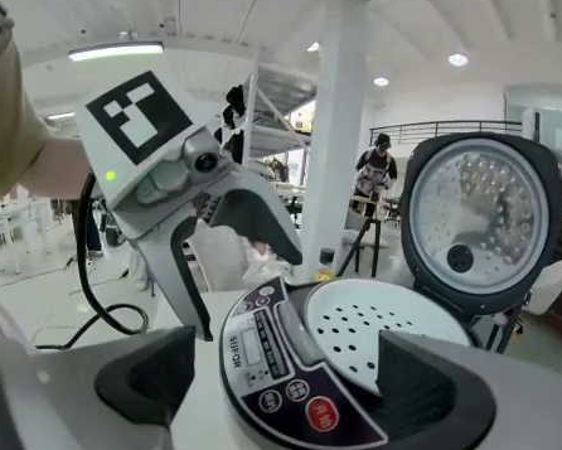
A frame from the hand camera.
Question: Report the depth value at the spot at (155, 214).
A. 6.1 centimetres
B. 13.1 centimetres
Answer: B

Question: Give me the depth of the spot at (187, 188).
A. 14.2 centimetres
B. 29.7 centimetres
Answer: A

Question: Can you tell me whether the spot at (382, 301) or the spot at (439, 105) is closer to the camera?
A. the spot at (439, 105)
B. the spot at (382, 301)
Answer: B

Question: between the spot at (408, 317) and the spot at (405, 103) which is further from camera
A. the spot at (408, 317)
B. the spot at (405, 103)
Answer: B

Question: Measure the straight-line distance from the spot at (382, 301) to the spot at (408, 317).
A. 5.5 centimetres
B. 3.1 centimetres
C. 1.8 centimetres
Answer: A

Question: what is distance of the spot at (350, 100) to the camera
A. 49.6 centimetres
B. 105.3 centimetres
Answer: B

